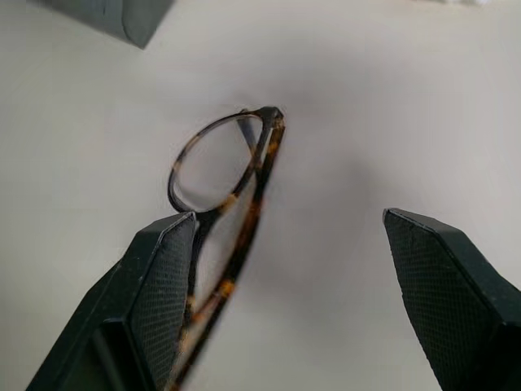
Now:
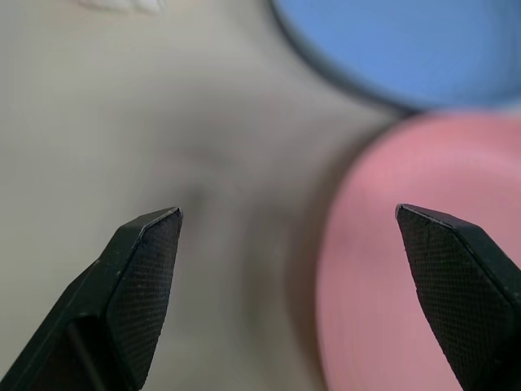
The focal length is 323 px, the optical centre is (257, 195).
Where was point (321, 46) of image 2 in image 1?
out of view
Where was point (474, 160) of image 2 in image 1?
out of view
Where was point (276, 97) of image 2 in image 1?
out of view
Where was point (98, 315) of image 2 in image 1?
on the gripper
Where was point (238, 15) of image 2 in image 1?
out of view
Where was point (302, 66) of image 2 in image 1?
out of view
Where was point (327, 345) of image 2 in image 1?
out of view
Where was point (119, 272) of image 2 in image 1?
on the gripper
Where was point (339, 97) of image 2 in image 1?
out of view
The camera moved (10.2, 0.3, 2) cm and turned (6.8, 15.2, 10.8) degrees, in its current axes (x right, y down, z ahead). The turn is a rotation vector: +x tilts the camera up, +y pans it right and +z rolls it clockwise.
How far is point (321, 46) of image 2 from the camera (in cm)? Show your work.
Match in image 1: out of view, so can't triangulate
Estimated depth ≈ 18.2 cm
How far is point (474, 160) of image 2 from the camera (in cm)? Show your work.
Match in image 1: out of view, so can't triangulate
Estimated depth ≈ 17.7 cm
